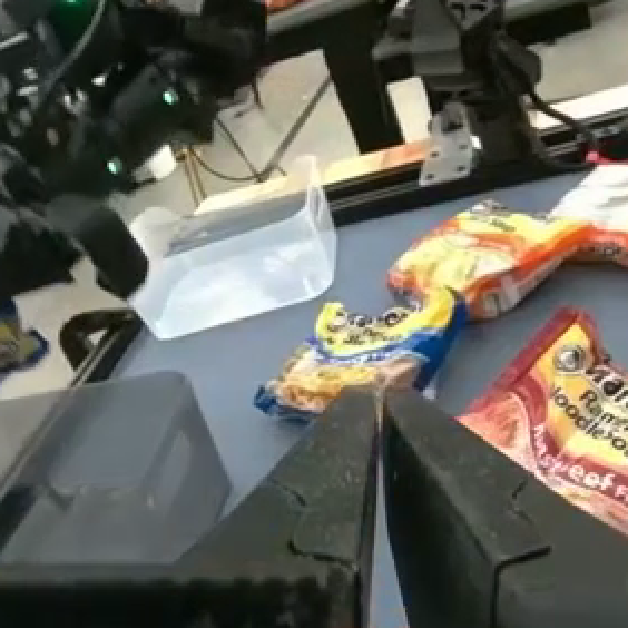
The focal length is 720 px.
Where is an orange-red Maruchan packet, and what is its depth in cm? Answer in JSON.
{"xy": [575, 417], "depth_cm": 34.2}
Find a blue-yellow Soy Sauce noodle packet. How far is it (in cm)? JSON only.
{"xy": [381, 350], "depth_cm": 45.8}
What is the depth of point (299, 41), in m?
1.069
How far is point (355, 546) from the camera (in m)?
0.061
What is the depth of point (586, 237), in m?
0.498
